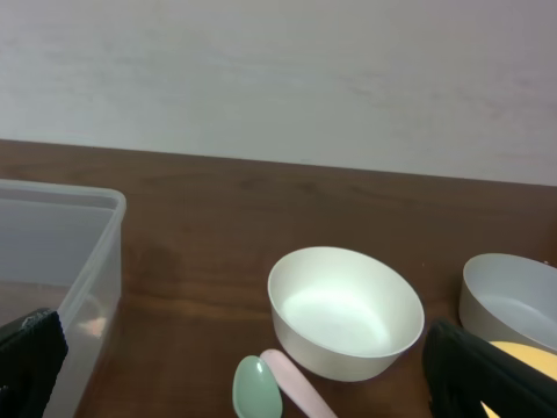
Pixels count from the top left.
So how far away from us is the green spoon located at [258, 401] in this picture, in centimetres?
25.7 centimetres.

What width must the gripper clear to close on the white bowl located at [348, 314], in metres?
It measures about 0.117 metres.

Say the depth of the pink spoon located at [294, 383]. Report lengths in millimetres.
About 271 millimetres from the camera.

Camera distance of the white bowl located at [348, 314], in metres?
I'd estimate 0.339 metres.

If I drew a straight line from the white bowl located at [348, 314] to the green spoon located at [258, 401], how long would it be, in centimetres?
Best guess: 12.4 centimetres.

